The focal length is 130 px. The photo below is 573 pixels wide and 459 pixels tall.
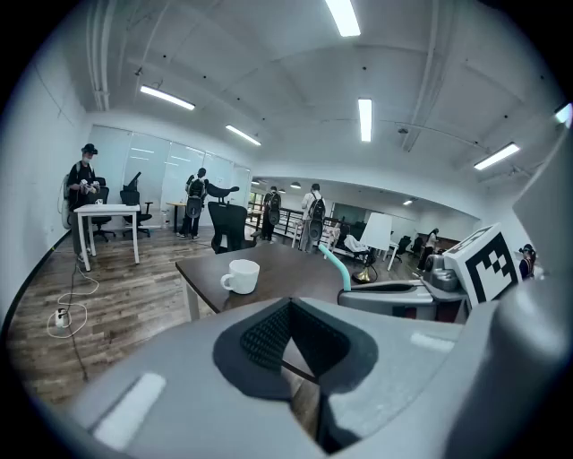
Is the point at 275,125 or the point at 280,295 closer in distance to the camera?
the point at 280,295

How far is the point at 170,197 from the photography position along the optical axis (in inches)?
114.76

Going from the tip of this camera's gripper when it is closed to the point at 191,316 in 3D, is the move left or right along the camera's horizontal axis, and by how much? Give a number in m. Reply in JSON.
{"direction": "left", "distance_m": 0.460}

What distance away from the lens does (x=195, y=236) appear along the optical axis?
8.919ft

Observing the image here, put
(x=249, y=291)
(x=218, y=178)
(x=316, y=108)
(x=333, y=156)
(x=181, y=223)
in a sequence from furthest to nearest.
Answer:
(x=218, y=178)
(x=333, y=156)
(x=181, y=223)
(x=316, y=108)
(x=249, y=291)

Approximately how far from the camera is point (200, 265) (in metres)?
0.504

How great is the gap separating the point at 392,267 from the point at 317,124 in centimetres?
452.1

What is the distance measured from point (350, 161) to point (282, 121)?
7.524ft

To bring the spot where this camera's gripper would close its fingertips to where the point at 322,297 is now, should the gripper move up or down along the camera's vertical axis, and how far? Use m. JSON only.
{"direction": "down", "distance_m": 0.203}

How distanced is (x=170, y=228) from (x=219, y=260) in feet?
12.012

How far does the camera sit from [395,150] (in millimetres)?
2617

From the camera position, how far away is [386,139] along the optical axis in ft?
8.713

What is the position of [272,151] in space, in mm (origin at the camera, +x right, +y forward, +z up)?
(-546, 4549, 2889)

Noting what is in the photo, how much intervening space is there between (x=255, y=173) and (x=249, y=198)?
1.048 metres

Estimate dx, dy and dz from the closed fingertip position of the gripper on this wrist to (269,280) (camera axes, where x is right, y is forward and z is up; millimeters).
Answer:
(-84, 424, -151)

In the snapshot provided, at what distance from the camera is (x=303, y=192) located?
545.2 centimetres

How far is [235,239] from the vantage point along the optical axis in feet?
4.961

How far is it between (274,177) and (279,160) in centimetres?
60.2

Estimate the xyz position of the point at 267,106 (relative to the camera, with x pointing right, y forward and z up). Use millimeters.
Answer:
(-535, 2815, 3292)

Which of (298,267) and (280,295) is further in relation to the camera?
(298,267)

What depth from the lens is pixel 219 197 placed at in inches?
49.19

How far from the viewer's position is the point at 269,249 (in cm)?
92.5

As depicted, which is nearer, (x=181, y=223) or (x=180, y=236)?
(x=180, y=236)

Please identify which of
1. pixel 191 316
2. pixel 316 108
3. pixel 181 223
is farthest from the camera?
pixel 181 223

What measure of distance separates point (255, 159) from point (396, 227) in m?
5.949

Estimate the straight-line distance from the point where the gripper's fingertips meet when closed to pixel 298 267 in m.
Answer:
0.623

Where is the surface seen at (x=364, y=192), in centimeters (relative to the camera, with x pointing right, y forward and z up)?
(269.8, 425.5, 133.3)
